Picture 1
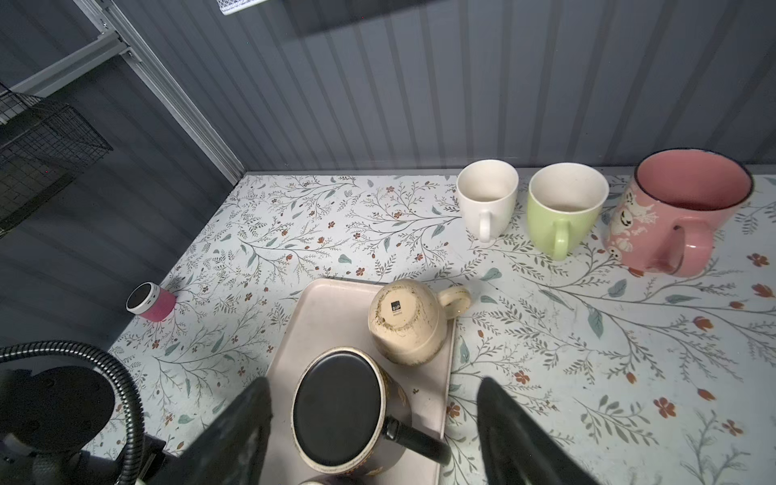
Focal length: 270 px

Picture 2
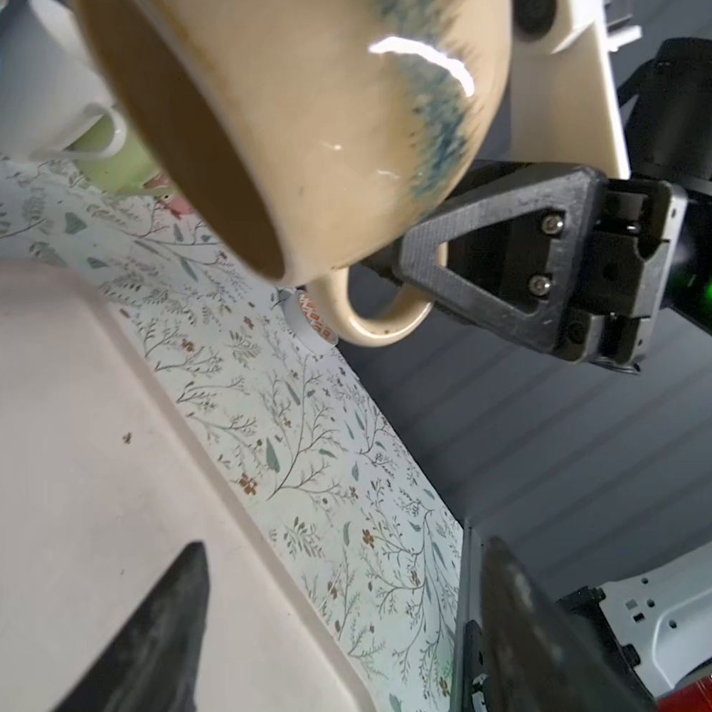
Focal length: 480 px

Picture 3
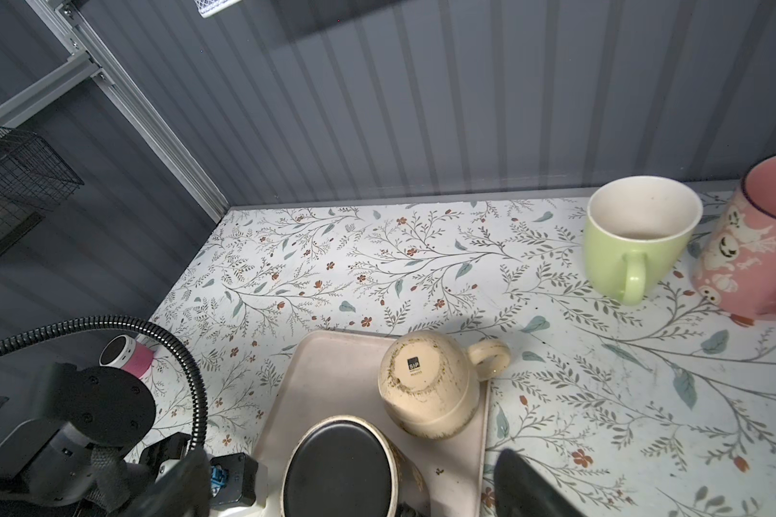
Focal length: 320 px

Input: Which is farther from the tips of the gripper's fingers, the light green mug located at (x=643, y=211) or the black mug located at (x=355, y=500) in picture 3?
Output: light green mug
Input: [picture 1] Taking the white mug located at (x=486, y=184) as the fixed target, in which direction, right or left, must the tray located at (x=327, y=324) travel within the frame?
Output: right
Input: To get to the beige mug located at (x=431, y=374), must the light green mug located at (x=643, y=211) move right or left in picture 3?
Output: left
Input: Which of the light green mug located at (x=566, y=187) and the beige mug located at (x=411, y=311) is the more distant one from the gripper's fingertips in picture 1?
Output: light green mug
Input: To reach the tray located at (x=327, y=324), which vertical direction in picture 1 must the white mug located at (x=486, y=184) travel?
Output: down
